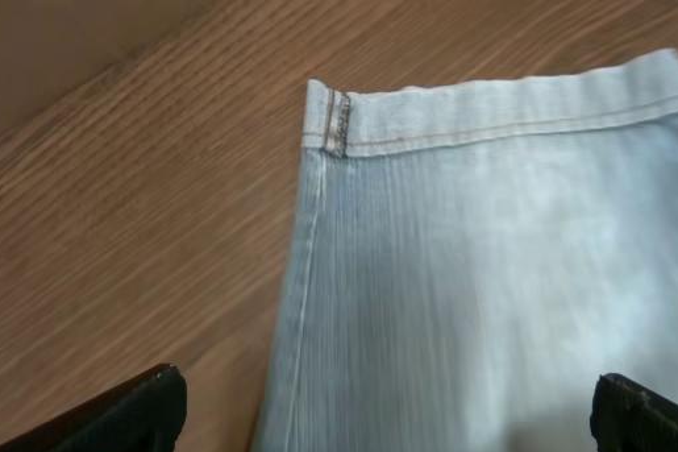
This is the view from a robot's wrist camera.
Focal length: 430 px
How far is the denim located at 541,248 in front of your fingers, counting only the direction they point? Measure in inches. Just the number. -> 4.1
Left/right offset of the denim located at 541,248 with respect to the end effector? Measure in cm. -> right 7.0
